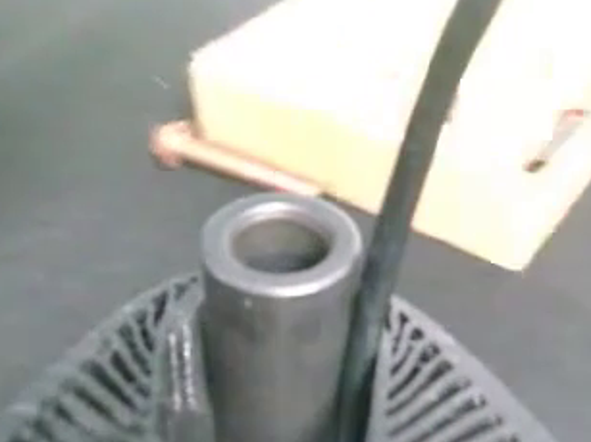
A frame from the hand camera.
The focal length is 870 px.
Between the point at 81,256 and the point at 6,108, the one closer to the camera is the point at 81,256.
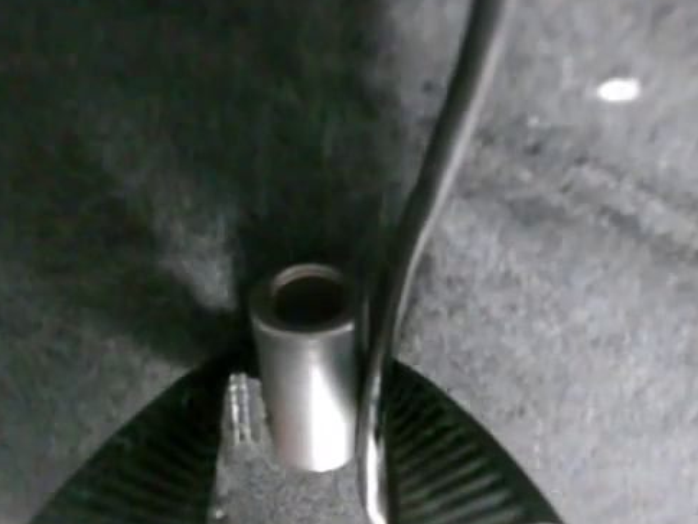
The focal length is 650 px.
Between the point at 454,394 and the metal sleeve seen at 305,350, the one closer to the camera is the metal sleeve seen at 305,350.
